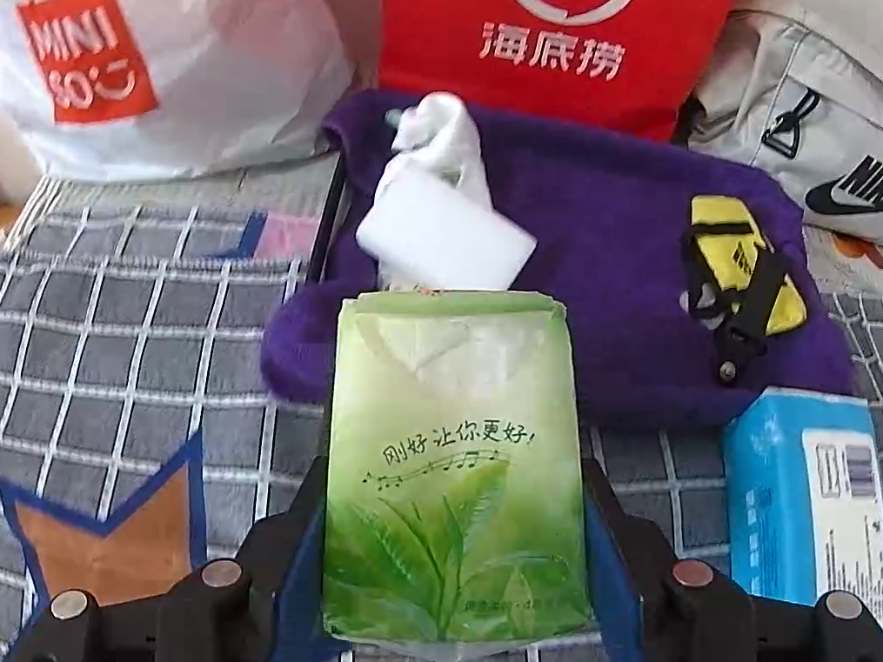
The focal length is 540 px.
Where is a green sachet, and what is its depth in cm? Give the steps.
Location: (455, 486)
Edge pixels: (328, 476), (580, 476)
Apparent size = 580 - 328 = 252 px
True size ~ 5.0 cm
Distance from the camera = focal length * true size / apparent size = 540 * 5.0 / 252 = 10.7 cm
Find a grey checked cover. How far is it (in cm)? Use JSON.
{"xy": [107, 341], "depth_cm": 26.3}
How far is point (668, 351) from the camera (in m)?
0.308
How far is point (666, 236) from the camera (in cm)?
35.6
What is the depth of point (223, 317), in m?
0.281
